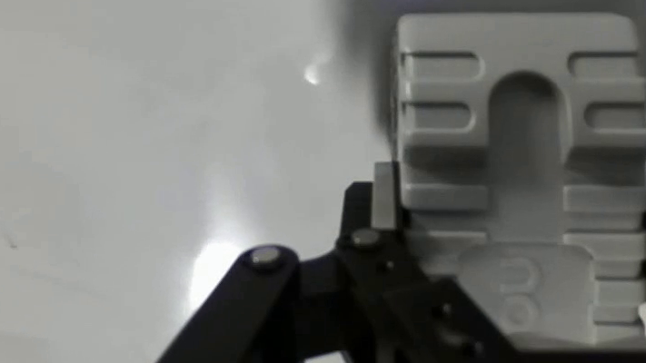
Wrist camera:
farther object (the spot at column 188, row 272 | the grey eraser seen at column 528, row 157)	The spot at column 188, row 272
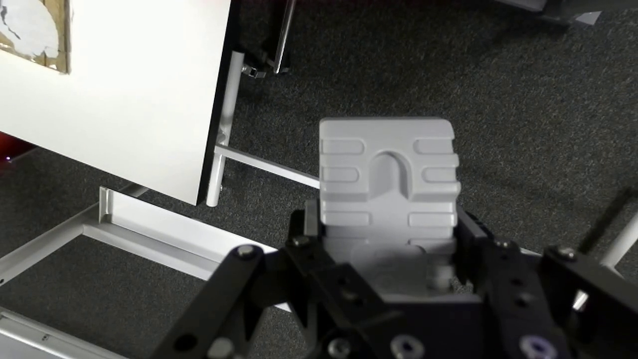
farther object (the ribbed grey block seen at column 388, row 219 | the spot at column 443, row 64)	The spot at column 443, row 64
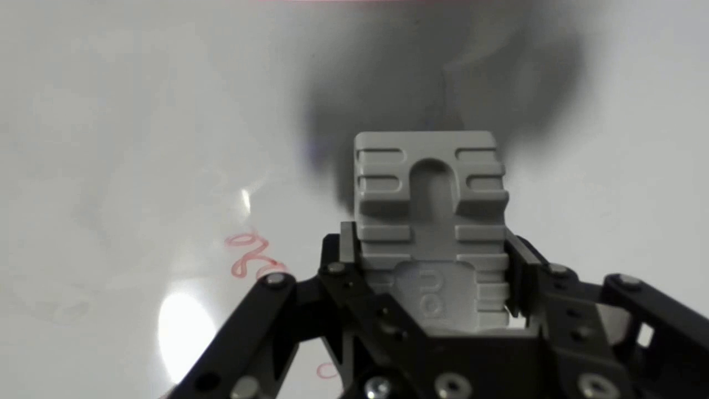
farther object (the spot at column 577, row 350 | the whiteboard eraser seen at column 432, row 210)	The whiteboard eraser seen at column 432, row 210
